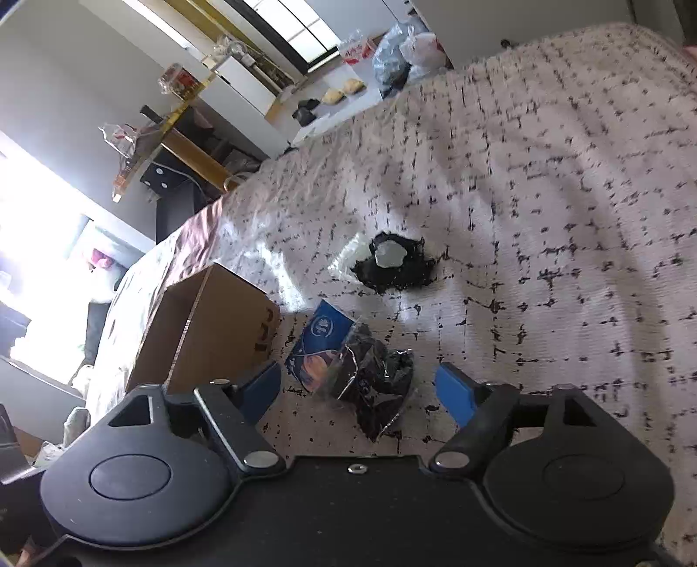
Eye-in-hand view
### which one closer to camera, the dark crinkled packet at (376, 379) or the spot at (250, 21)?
dark crinkled packet at (376, 379)

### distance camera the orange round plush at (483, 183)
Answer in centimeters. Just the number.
Not found

